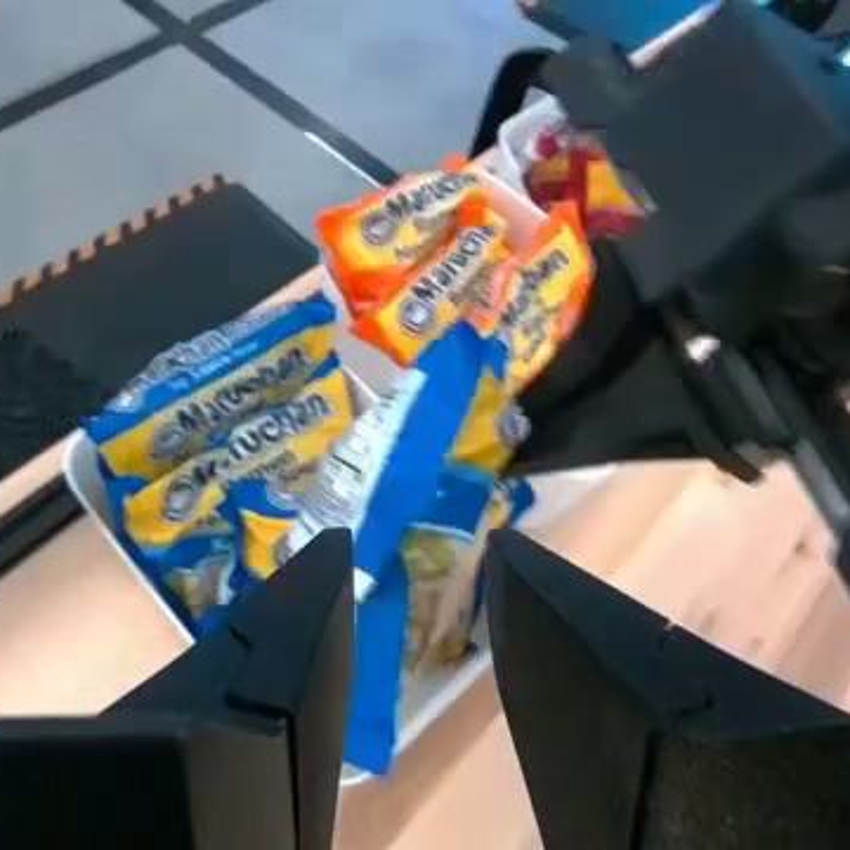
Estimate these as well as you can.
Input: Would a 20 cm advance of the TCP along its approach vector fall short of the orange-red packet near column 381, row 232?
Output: yes
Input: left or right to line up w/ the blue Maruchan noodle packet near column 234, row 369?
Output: left
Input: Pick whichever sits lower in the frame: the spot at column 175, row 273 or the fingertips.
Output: the fingertips
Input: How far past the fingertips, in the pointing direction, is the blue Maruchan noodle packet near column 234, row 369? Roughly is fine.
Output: 0.25 m
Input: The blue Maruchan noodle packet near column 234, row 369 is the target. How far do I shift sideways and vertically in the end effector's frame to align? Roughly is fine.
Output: left by 0.06 m / down by 0.04 m
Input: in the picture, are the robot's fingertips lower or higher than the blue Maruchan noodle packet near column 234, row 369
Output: lower
